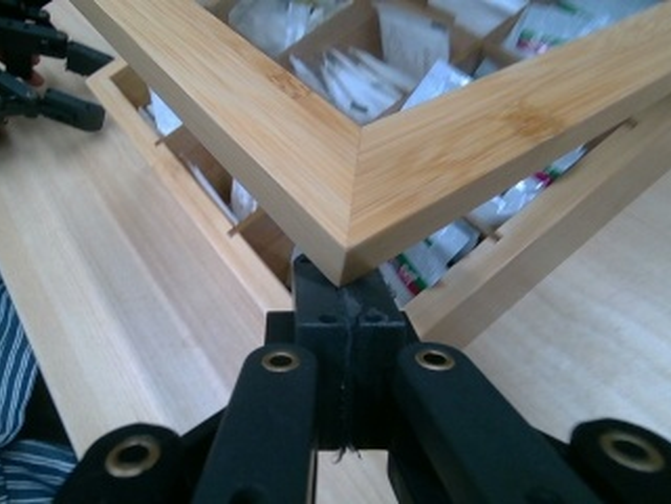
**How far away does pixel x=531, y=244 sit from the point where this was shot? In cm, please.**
16.3 centimetres.

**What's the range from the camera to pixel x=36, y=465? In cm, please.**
25.9 centimetres.

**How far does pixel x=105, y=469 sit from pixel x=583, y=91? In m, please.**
0.111 metres.

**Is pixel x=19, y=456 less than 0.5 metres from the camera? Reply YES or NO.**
YES.

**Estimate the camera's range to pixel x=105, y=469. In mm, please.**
50 millimetres.

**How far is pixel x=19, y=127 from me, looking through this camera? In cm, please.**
35.0 centimetres.

